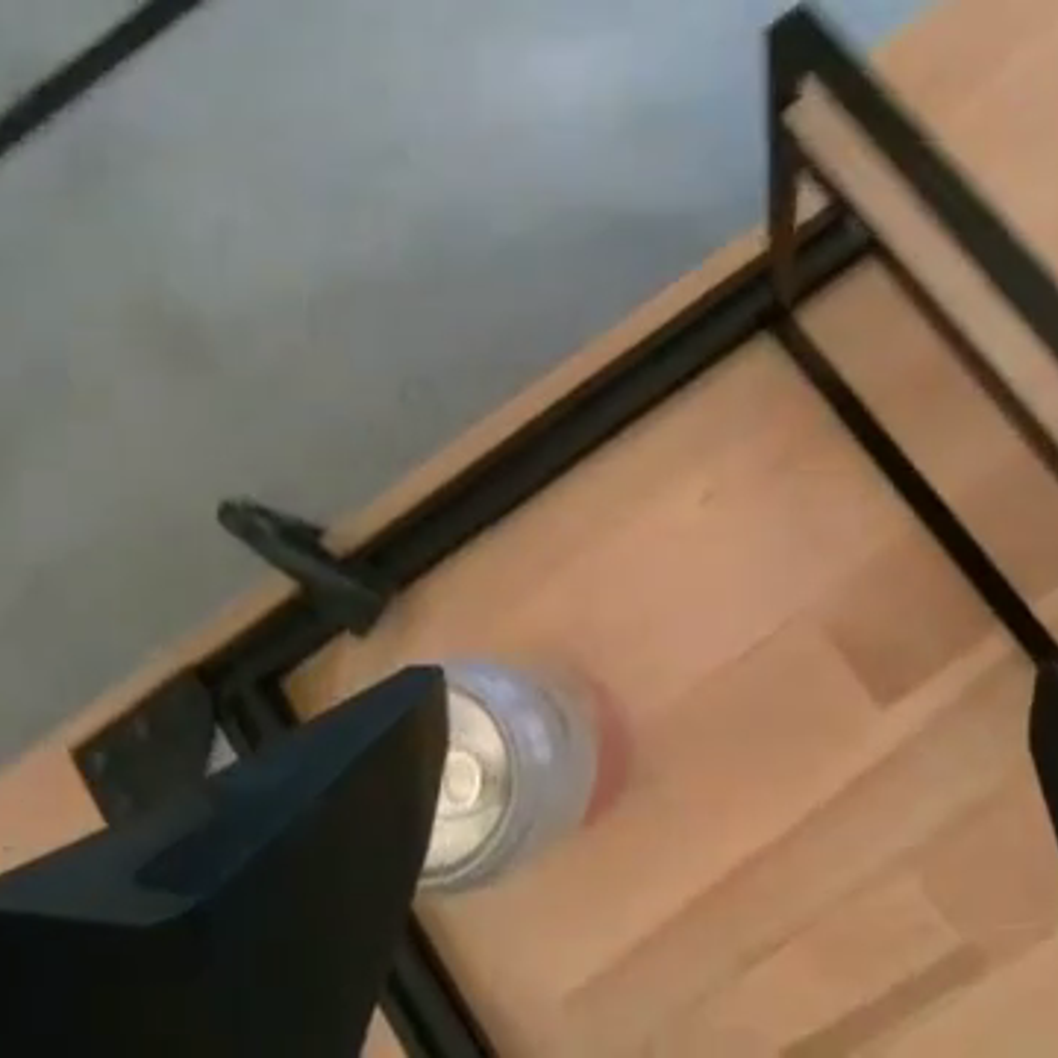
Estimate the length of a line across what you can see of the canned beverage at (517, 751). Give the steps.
True span: about 5.3 cm
Opposite edges: (504, 871), (526, 675)
Apparent span = sqrt((526 - 504)^2 + (871 - 675)^2) = 197 px
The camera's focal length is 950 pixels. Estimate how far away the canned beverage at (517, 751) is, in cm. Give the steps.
Depth = focal length * true span / apparent span = 950 * 5.3 / 197 = 25.6 cm
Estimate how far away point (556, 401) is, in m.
0.378
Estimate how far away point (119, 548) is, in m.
1.216
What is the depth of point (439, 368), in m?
1.172
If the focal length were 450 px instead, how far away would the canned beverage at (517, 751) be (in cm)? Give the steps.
Depth = focal length * true span / apparent span = 450 * 5.3 / 197 = 12.1 cm
